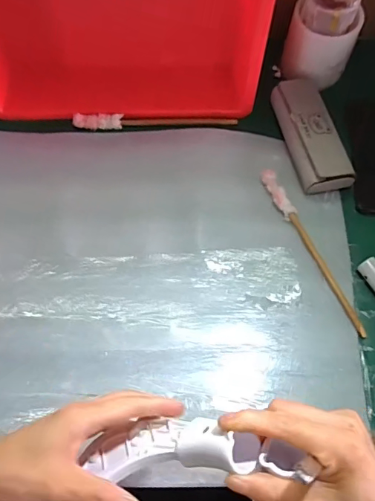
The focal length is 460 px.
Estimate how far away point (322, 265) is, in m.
0.532
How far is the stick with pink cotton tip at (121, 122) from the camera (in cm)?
60.7
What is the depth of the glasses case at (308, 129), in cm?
58.3
